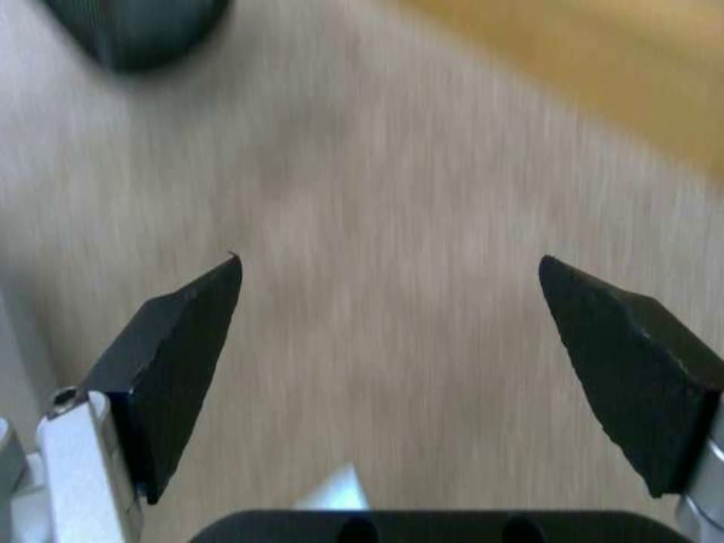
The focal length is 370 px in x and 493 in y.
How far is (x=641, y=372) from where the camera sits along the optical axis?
0.084 metres

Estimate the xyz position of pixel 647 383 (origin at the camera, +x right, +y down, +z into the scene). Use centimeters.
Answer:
(6.4, 1.9, 8.2)

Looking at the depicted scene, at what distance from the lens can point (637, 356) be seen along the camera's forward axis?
0.279ft

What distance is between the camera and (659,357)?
0.080 meters

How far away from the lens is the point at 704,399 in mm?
71

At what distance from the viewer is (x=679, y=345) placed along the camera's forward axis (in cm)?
8.0

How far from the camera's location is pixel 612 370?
9.3cm

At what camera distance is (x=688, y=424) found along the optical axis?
73 mm

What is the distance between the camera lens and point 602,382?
0.096 m

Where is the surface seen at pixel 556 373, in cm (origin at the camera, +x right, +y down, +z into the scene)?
(15.7, 6.3, 29.6)

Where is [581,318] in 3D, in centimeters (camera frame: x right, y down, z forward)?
(6.3, 1.1, 10.5)

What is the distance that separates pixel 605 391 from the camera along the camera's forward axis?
0.311 feet
